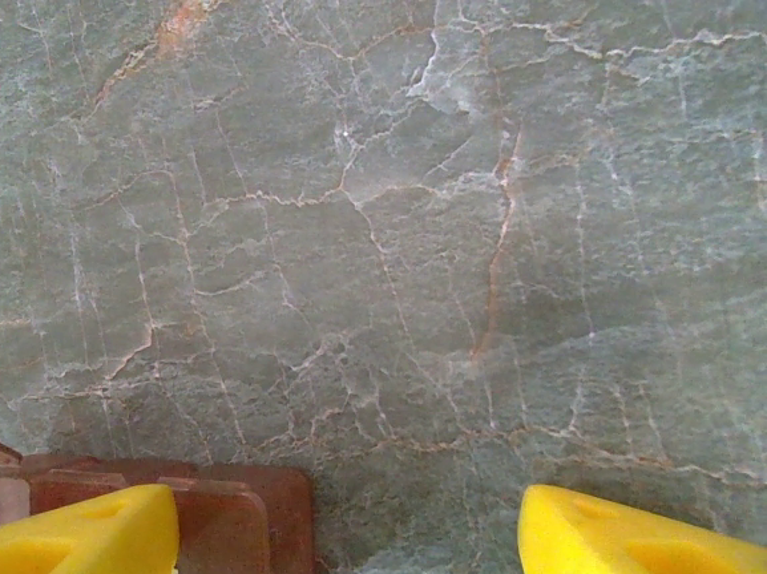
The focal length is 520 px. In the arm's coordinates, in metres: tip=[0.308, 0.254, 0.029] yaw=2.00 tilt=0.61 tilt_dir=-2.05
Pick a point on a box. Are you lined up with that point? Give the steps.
Box: pixel (249, 532)
Going straight down, the gripper lands at: (373, 489)
Offset right in the picture ≈ -0.016 m
Offset up in the picture ≈ -0.004 m
Picture right, in the arm's axes = (cos(yaw), sin(yaw)) = (cos(2.00), sin(2.00)) = (-0.416, 0.909)
Picture up, in the arm's axes = (-sin(yaw), cos(yaw)) = (-0.909, -0.416)
Move = offset right · picture right + offset up · picture up = -0.016 · (-0.416, 0.909) + (-0.004) · (-0.909, -0.416) = (0.010, -0.013) m
Target = tip + move = (0.308, 0.254) + (0.010, -0.013) = (0.318, 0.241) m
Distance to move = √(0.010² + (-0.013)²) = 0.016 m
Lined up (within 0.02 m)? 0.016 < 0.02, so yes
